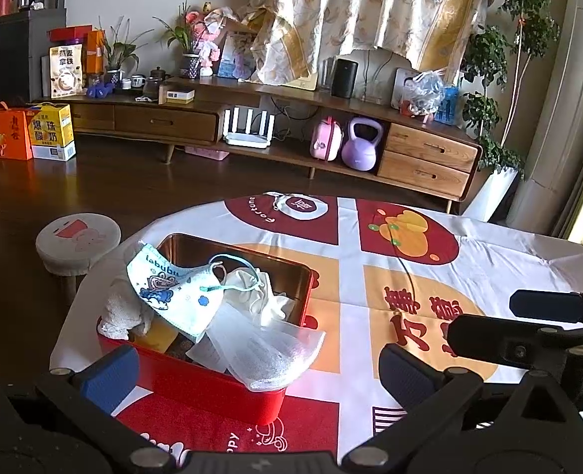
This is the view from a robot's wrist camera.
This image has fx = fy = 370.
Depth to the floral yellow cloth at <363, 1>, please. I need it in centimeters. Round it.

163 cm

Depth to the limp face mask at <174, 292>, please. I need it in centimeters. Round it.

30 cm

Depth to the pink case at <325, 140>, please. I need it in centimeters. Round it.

181 cm

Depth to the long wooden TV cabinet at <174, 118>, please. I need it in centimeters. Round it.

178 cm

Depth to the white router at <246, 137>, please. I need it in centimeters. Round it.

193 cm

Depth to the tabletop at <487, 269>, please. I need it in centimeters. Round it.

64 cm

